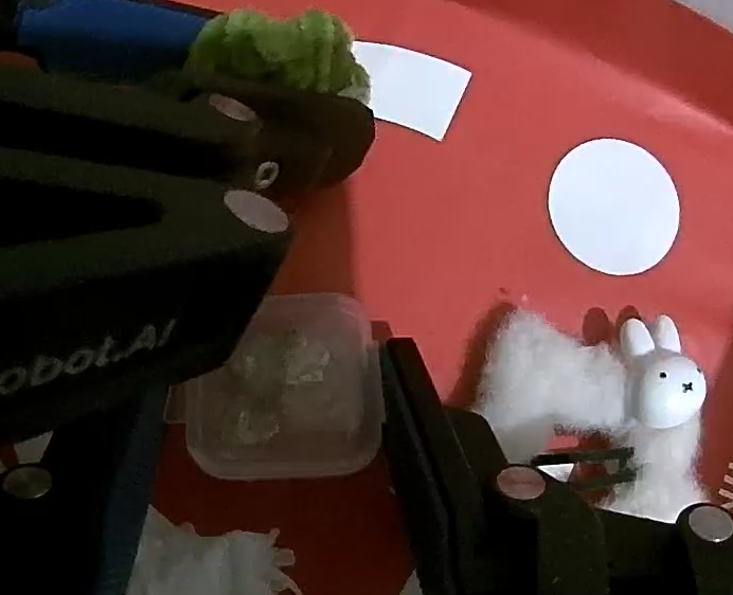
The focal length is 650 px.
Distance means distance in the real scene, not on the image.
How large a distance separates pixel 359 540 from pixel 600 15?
11.0 centimetres

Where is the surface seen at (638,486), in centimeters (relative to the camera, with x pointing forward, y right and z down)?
(10.0, 4.6, 3.3)

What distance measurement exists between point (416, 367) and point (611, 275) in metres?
0.042

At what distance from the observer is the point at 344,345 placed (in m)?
0.108

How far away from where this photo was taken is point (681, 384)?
9.9 cm

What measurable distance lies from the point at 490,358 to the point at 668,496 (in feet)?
0.133

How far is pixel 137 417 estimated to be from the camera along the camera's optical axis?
8.5cm

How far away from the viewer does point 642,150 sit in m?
0.121

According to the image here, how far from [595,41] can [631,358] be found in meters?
0.066

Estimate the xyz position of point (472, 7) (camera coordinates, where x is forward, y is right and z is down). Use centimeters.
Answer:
(12.8, 2.4, -6.0)

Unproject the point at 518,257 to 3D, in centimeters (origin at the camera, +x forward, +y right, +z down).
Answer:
(11.6, 2.7, -0.7)

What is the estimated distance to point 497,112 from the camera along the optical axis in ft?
0.403

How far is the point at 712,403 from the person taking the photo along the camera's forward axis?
110 mm

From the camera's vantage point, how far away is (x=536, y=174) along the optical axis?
0.120 m

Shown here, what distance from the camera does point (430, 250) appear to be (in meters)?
0.116

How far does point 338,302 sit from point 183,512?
4.5cm

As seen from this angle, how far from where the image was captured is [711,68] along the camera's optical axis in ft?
0.389

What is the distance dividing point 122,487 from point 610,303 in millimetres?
87
